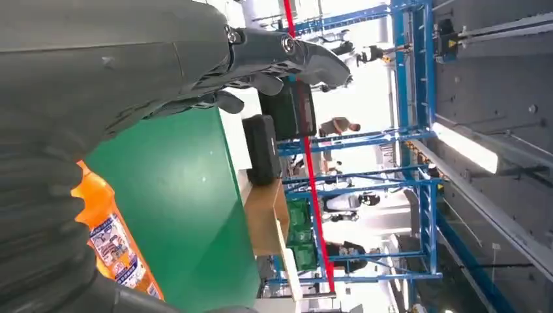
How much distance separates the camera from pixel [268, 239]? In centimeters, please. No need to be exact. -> Approximately 96 centimeters.
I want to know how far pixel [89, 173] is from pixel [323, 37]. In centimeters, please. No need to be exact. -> Just about 234 centimeters.
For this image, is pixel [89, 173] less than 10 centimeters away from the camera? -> No.
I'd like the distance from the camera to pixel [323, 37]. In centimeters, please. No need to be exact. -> 234 centimeters, roughly.
